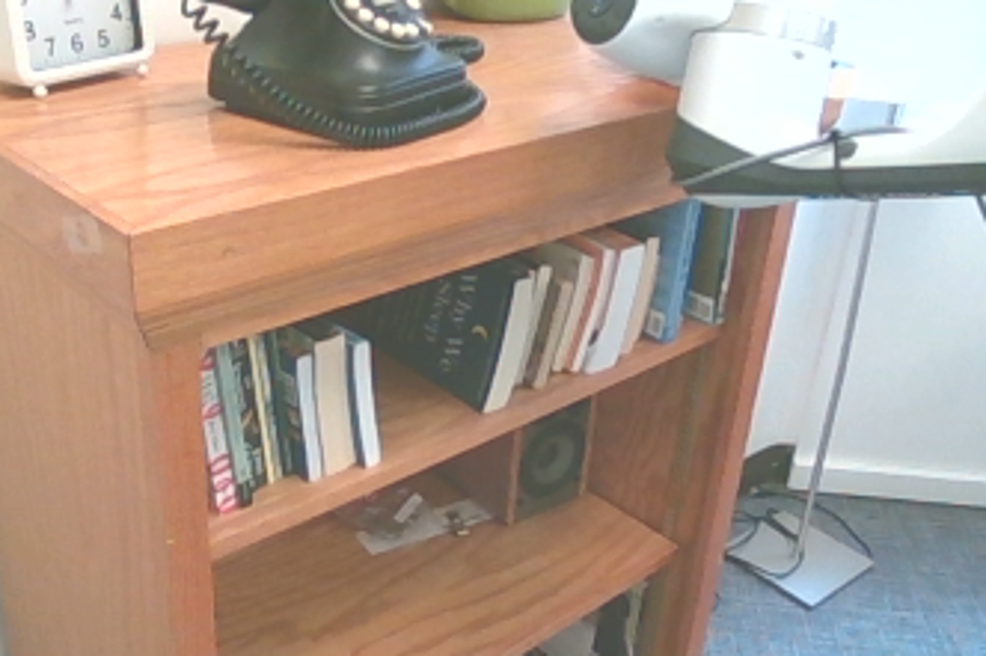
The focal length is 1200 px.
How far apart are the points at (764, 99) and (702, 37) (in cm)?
6.5
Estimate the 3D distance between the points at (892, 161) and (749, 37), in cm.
12.7
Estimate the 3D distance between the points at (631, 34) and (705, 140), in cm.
8.9
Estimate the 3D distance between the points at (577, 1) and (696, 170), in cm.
15.0
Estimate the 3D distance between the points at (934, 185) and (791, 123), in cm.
10.8
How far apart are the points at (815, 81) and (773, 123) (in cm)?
4.1
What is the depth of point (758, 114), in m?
0.80
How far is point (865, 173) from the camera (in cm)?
75.3
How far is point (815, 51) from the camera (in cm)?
79.3
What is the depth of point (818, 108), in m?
0.81
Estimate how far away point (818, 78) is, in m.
0.80
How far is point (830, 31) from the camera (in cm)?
79.5
